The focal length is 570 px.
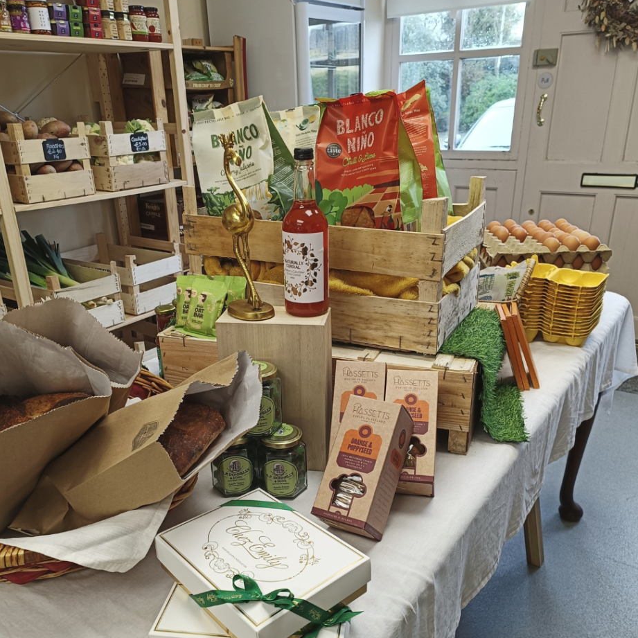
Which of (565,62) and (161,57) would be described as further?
(565,62)

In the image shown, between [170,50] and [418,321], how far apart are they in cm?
189

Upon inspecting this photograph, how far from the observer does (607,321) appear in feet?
5.50

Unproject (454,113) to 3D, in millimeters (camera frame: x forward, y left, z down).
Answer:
(3796, -886, -1345)

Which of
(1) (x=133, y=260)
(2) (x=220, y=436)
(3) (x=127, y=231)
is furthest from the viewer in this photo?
(3) (x=127, y=231)

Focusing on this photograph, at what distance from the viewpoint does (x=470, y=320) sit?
49.5 inches

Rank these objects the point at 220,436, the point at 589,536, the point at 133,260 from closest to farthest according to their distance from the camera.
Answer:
the point at 220,436, the point at 589,536, the point at 133,260

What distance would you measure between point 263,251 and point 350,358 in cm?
29

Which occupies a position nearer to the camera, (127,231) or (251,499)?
(251,499)

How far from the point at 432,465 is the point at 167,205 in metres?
1.91

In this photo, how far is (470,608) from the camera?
64.2 inches

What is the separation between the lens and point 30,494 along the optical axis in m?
0.76

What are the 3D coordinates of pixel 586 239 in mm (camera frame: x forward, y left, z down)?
(1677, -776, -231)

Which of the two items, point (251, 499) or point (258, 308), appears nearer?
point (251, 499)

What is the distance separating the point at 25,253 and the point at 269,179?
136cm

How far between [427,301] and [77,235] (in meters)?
2.04

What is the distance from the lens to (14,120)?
77.1 inches

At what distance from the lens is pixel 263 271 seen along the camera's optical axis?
3.99 ft

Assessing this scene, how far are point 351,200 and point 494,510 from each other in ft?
2.05

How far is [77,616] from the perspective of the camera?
695 mm

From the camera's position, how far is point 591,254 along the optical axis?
1.64m

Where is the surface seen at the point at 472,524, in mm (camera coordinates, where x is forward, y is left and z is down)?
(896, -242, 325)

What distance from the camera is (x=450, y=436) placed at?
3.45ft
